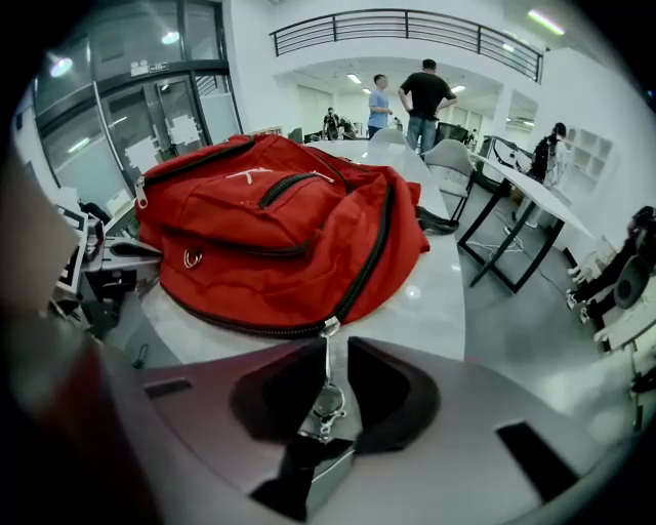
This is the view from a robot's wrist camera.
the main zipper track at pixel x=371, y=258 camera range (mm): 136
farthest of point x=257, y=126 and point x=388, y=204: point x=257, y=126
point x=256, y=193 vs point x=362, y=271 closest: point x=362, y=271
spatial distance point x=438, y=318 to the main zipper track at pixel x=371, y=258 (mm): 79
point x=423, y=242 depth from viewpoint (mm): 156
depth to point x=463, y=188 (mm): 1012
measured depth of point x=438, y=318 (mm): 115
